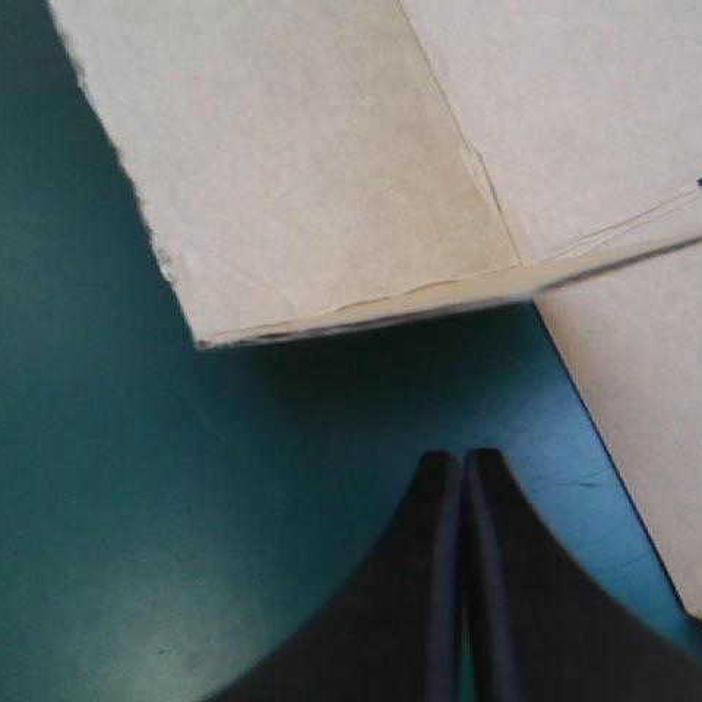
Operator: Does the hand's line of travel pass the box @ (360,146) at a distance of 30mm or less?
Robot: Nope
Operator: What is the projected distance from the fingertips to the box @ (360,146) along the approach direction?
Robot: About 114mm, forward only.
